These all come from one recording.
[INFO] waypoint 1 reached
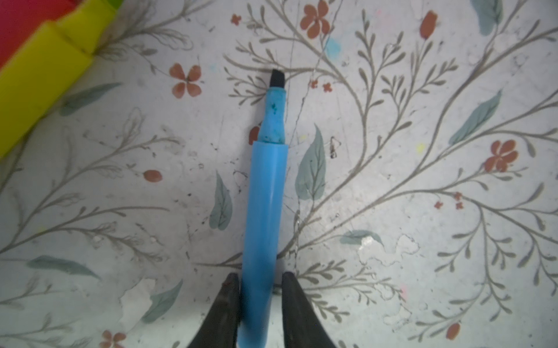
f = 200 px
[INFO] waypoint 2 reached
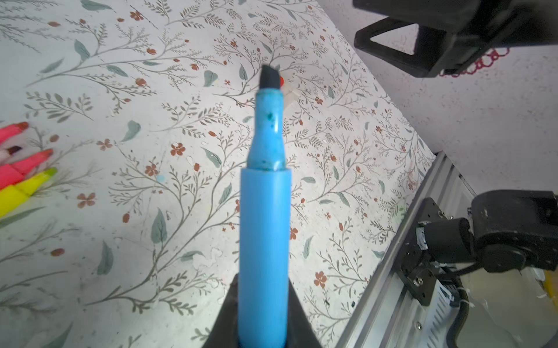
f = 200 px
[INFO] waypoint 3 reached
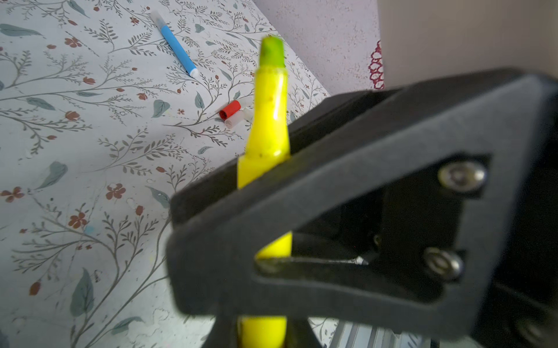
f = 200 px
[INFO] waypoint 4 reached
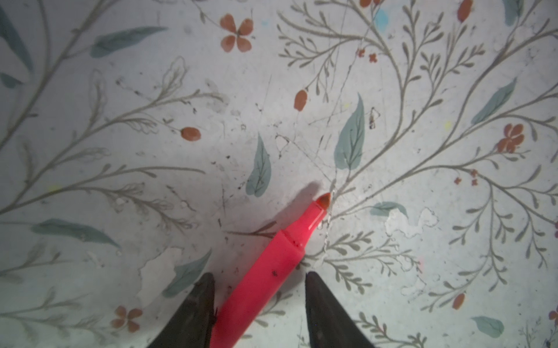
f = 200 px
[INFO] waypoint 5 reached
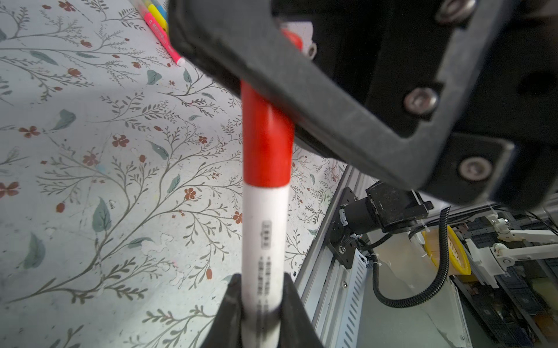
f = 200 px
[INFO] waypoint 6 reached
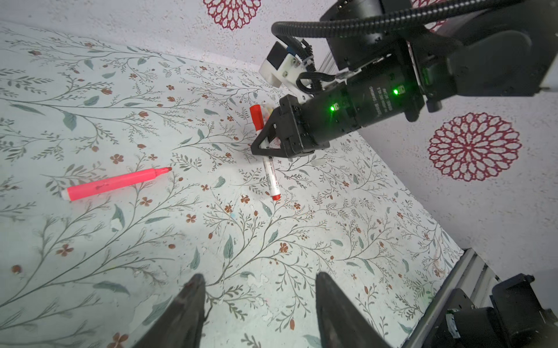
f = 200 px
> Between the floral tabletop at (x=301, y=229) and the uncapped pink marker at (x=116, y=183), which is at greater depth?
The floral tabletop is the farther one.
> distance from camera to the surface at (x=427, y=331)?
Looks like 32.1cm.
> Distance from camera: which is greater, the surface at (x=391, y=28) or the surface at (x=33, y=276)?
The surface at (x=33, y=276) is farther.
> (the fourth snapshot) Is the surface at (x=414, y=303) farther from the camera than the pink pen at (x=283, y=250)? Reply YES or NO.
YES
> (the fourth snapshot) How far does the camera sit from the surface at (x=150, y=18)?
7.4cm or so.
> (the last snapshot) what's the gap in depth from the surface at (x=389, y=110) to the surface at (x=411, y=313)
It's 13.6cm deeper.
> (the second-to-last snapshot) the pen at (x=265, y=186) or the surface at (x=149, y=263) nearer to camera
The pen at (x=265, y=186) is the nearer one.
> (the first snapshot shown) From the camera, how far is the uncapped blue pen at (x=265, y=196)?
That's 7.8cm.
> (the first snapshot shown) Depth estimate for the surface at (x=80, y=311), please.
It's 10.2cm away.
